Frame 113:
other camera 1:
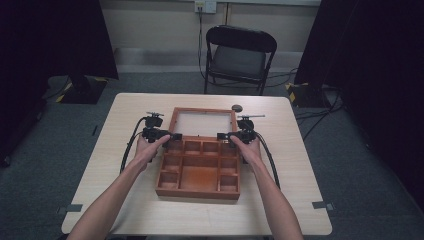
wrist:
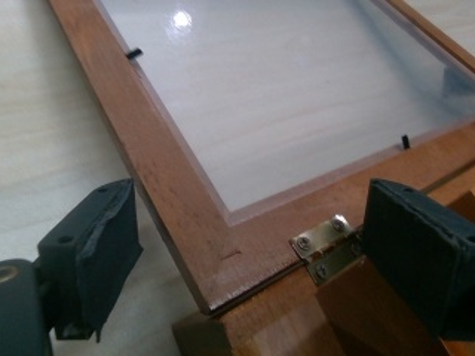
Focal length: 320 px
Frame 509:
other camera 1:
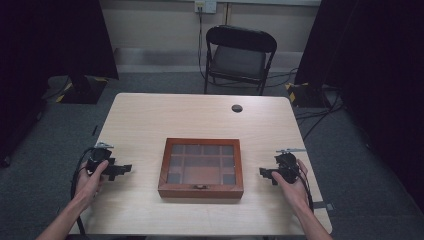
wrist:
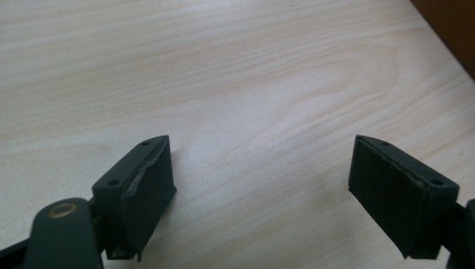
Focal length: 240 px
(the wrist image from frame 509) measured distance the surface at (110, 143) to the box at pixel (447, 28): 205 mm
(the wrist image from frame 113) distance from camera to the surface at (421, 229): 73 mm
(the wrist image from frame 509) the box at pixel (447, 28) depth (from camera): 152 mm
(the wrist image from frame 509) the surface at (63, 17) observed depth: 125 mm
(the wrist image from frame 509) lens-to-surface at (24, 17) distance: 122 mm
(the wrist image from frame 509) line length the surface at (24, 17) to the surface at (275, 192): 151 mm
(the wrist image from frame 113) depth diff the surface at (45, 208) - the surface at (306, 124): -79 mm
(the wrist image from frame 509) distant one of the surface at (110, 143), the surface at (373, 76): the surface at (373, 76)
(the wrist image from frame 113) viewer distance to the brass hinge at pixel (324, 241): 88 mm
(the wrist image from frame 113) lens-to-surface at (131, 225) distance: 87 mm
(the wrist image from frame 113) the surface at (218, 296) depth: 71 mm
